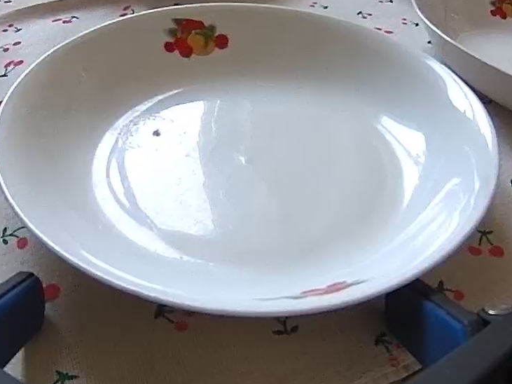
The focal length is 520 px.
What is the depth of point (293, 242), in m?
0.168
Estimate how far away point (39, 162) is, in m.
0.172
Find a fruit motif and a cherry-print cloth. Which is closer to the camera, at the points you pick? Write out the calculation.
Fruit motif: at (192, 39), depth: about 25.0 cm
Cherry-print cloth: at (110, 356), depth: about 13.6 cm
Depths: 13.6 < 25.0
Answer: cherry-print cloth
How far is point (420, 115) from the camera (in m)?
0.205
